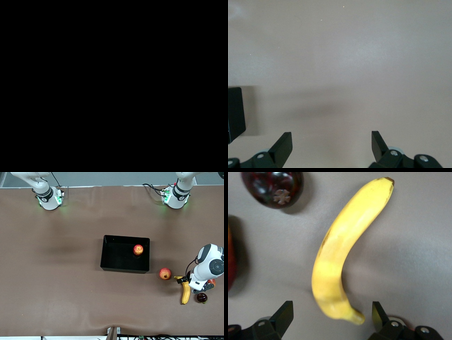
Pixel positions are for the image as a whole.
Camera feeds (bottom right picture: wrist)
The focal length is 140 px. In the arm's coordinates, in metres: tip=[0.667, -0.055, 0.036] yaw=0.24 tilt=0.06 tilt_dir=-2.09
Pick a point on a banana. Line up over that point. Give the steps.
Banana: at (343, 249)
Spot straight below the gripper: (333, 306)
Gap right in the image ≈ 0.014 m
Gap up in the image ≈ 0.072 m
Image right, in the arm's axes = (cos(yaw), sin(yaw)) = (cos(0.24), sin(0.24)) = (0.971, 0.238)
Image up, in the arm's axes = (-sin(yaw), cos(yaw)) = (-0.238, 0.971)
Move = gap right × image right + gap up × image up = 0.014 × (0.971, 0.238) + 0.072 × (-0.238, 0.971) = (-0.004, 0.073) m
New position = tip + move = (0.667, -0.055) + (-0.004, 0.073) = (0.663, 0.018) m
Distance to move = √((-0.004)² + 0.073²) = 0.073 m
Lined up before the move (within 0.02 m)? 0.073 ≥ 0.02, so no
